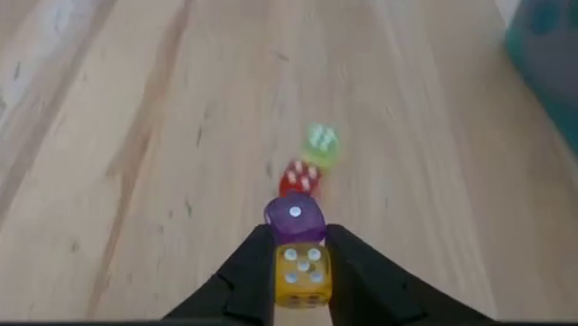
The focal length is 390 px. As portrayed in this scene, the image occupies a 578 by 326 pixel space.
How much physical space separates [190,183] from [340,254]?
9.3 centimetres

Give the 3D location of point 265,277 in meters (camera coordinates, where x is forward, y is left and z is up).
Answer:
(0.074, 0.004, -0.022)

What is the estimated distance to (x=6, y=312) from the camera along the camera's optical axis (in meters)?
0.123

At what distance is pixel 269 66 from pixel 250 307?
6.49 inches

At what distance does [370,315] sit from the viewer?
0.229ft

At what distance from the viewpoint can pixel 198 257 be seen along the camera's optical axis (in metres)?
0.142

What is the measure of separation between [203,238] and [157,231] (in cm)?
1.8

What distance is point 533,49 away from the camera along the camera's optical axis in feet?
0.663

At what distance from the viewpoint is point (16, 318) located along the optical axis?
123mm

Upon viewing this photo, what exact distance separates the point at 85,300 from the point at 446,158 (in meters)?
0.158

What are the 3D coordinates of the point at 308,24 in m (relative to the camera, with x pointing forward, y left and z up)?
(0.231, -0.011, 0.080)

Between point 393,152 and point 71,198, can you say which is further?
point 393,152

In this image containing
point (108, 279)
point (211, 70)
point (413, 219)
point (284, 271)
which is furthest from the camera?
point (211, 70)

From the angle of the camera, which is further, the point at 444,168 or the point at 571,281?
the point at 444,168

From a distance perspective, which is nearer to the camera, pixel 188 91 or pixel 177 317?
pixel 177 317

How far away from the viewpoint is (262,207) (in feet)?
0.517

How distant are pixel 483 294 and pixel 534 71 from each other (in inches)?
4.75

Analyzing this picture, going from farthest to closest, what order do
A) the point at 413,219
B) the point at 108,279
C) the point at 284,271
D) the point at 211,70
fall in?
the point at 211,70
the point at 413,219
the point at 108,279
the point at 284,271

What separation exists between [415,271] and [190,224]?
8.6 centimetres

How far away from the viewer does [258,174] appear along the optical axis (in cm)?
16.8

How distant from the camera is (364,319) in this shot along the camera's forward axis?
72mm

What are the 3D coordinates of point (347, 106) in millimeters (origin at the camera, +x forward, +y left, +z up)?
(196, -28, 28)

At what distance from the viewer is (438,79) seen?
0.693ft
